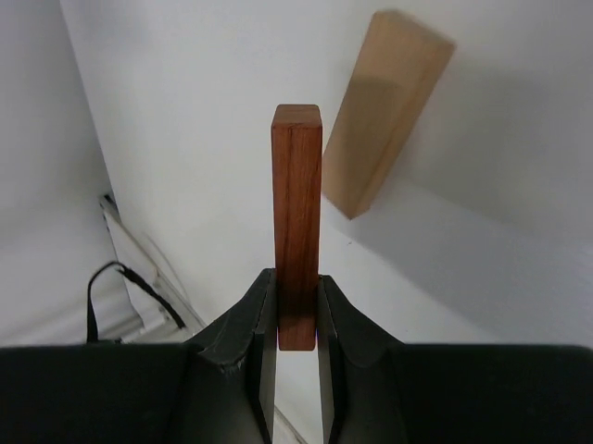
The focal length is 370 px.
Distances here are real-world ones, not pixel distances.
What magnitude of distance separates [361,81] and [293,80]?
0.186 ft

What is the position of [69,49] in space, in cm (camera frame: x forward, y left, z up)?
(54.7, 35.4, 26.9)

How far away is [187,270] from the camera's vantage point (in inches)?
17.94

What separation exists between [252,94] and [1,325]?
801mm

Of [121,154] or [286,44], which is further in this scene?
[121,154]

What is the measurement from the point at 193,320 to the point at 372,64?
1.492 ft

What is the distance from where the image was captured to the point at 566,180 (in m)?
0.120

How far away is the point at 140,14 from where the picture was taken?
0.951ft

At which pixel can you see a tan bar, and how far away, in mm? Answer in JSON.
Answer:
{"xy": [384, 111], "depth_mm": 147}

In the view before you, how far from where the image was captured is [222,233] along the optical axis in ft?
1.102

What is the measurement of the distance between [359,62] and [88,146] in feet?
2.145

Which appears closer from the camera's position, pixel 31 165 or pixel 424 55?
pixel 424 55

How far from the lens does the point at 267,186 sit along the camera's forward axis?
0.825 ft

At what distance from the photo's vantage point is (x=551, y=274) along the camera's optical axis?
135mm

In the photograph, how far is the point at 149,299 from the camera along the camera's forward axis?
2.224ft

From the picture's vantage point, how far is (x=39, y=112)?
1.873 ft

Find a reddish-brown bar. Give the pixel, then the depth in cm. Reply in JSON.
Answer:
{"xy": [297, 203], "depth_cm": 11.0}

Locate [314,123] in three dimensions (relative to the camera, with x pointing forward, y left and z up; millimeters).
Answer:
(100, -3, 28)
